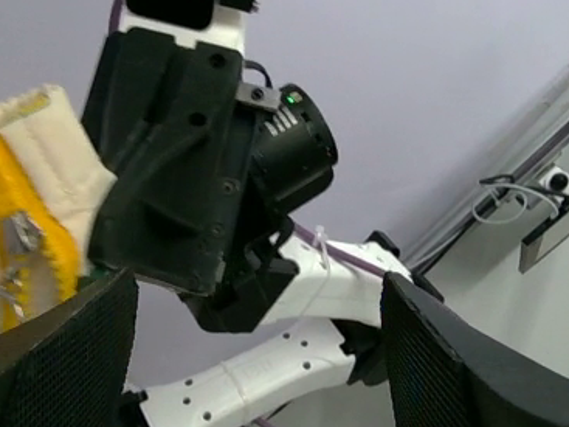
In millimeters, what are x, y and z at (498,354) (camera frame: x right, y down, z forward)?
(33, 22, 93)

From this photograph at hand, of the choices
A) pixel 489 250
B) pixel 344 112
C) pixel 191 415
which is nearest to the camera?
pixel 191 415

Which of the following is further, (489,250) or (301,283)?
(489,250)

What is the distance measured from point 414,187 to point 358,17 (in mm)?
244

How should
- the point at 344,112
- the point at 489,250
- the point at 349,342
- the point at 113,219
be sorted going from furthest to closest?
the point at 489,250 > the point at 344,112 > the point at 349,342 > the point at 113,219

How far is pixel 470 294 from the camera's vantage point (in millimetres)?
1022

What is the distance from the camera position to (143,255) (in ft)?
0.74

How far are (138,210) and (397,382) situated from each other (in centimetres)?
11.7

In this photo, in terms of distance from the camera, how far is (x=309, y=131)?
0.34m

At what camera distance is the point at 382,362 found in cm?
57.7

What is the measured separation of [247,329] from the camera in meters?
0.40

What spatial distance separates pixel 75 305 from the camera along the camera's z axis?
0.380 ft

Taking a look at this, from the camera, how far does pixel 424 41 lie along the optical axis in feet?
2.50

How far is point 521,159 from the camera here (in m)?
0.82

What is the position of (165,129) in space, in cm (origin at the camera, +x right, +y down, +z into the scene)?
(-4.4, -3.1, 22.3)

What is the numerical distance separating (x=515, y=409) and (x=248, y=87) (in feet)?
0.71

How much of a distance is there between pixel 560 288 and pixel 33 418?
3.662ft

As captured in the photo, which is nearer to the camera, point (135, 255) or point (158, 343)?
point (135, 255)

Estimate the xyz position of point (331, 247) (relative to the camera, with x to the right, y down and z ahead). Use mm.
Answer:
(37, 27, 482)

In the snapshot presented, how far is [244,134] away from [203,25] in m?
0.06

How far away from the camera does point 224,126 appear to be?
248 mm

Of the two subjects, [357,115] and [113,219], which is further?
[357,115]

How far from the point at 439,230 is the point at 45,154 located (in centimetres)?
72.6
